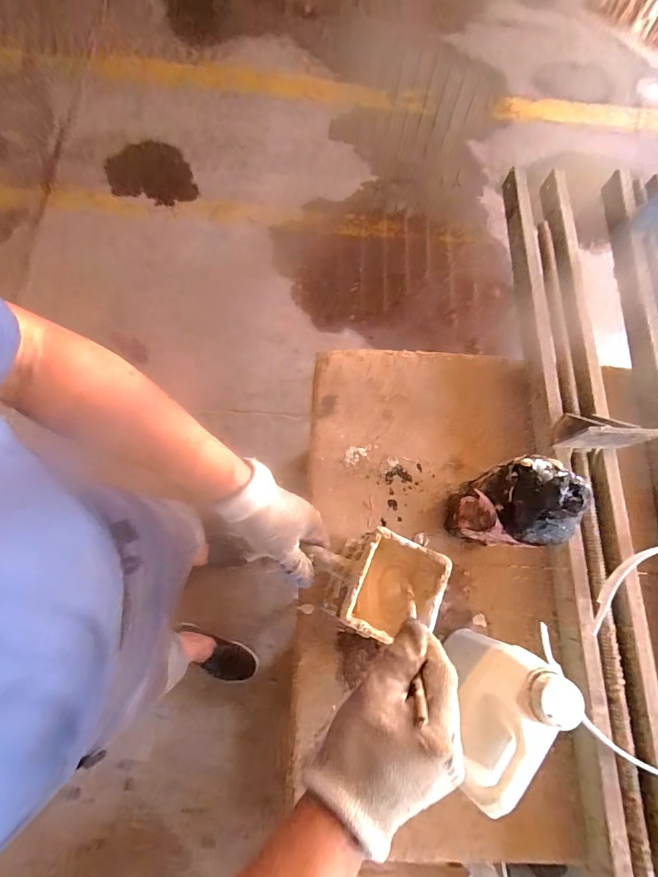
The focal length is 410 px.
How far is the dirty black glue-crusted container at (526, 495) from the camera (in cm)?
52.3
